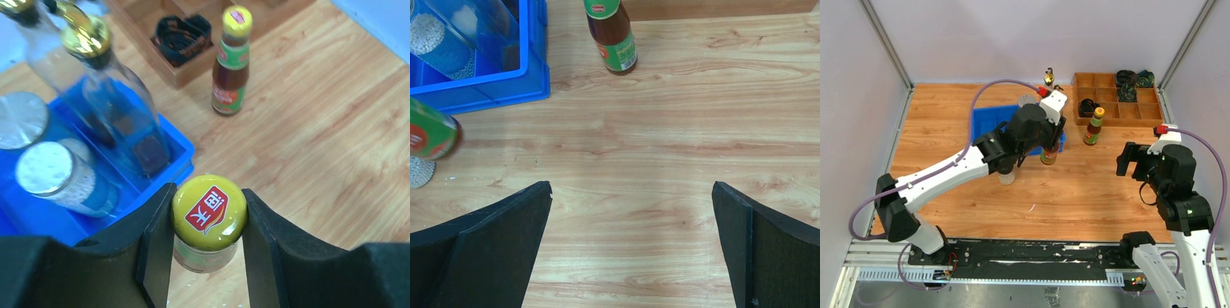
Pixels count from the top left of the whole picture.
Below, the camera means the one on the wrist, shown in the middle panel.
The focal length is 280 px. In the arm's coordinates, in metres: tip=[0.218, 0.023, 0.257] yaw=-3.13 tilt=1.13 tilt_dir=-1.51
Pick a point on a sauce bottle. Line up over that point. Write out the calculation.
Sauce bottle: at (411, 129)
Going straight down, the gripper lands at: (656, 210)
Gap right in the image ≈ -0.204 m
Gap up in the image ≈ 0.061 m
Image right, in the arm's axes = (cos(yaw), sin(yaw)) = (cos(-3.13), sin(-3.13)) = (-1.000, -0.012)
Image up, in the arm's axes = (-sin(yaw), cos(yaw)) = (0.012, -1.000)
Move = gap right * image right + gap up * image up = -0.204 * (-1.000, -0.012) + 0.061 * (0.012, -1.000) = (0.205, -0.059) m
Goal = tip + move = (0.218, 0.023) + (0.205, -0.059) = (0.423, -0.036) m
Length of the move = sqrt(0.205^2 + (-0.059)^2) = 0.213 m
Lined up before the move (within 0.02 m)? 0.213 >= 0.02, so no
